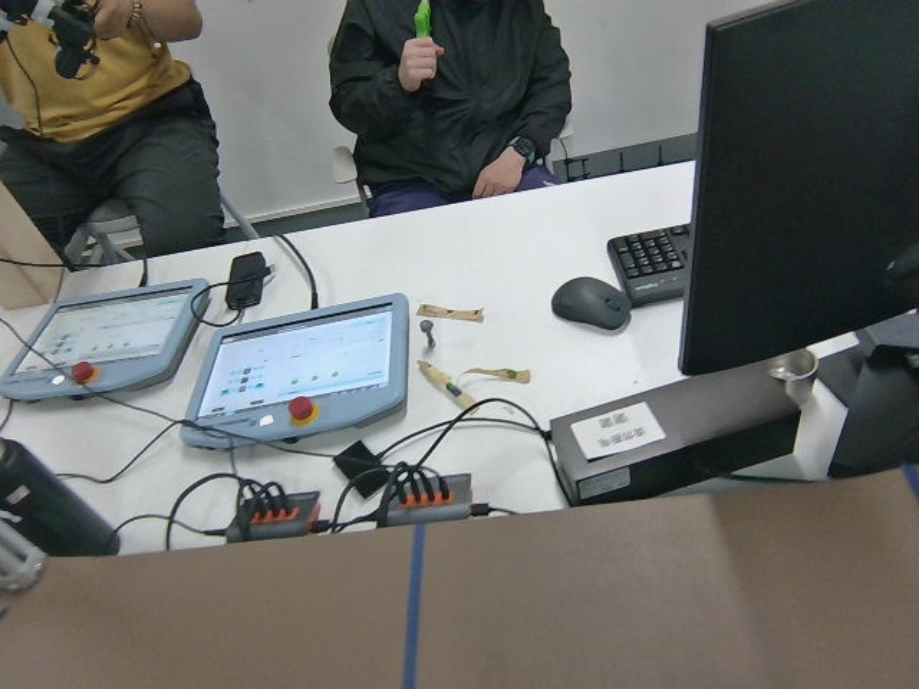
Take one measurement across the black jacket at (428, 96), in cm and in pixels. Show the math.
Actual size ≈ 55.5 cm
Edges: (332, 96), (570, 96)
Size in pixels = 570 - 332 = 238 px
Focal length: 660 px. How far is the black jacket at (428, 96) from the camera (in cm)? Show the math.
Distance from the camera = focal length * actual size / size in pixels = 660 * 55.5 / 238 = 153.9 cm
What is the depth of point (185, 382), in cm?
95.4
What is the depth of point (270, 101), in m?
2.270
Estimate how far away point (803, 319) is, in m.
0.568
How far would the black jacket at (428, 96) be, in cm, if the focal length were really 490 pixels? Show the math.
Distance from the camera = focal length * actual size / size in pixels = 490 * 55.5 / 238 = 114.3 cm
